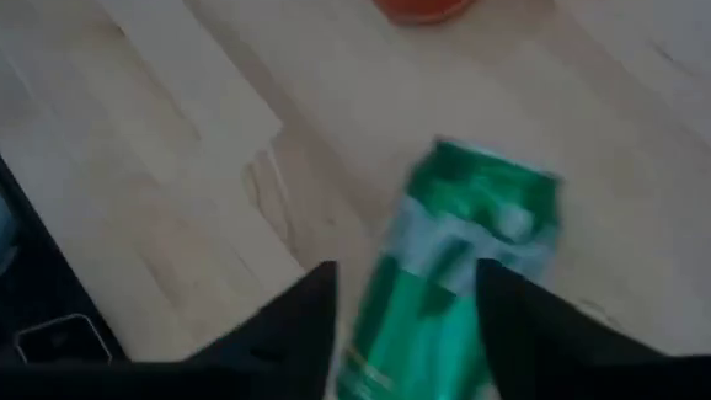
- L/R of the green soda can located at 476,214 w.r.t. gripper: right
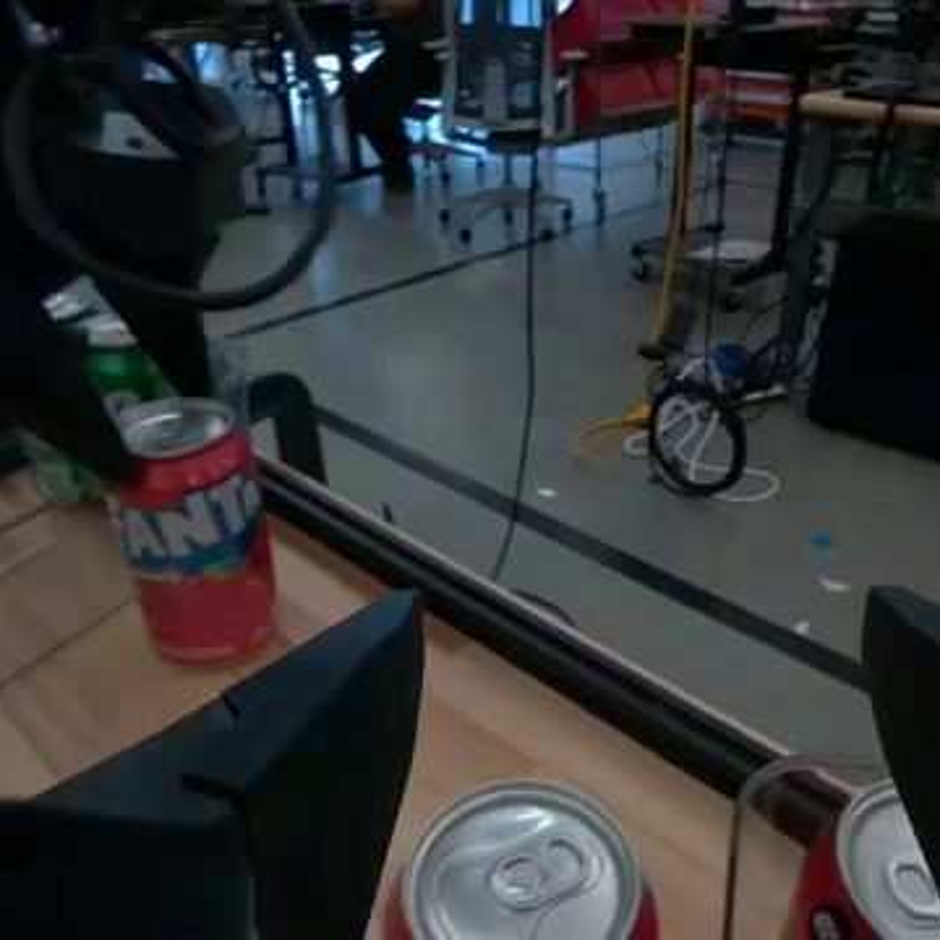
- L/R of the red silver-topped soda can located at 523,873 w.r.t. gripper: left
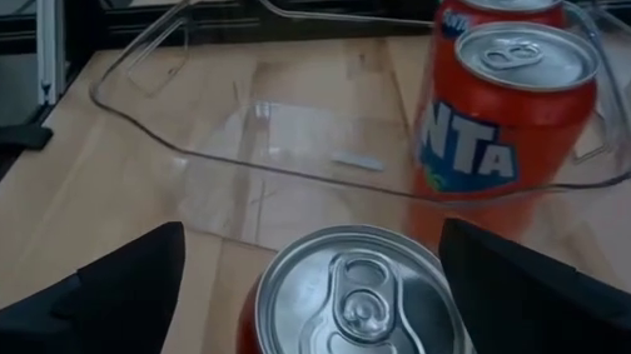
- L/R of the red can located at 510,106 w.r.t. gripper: right
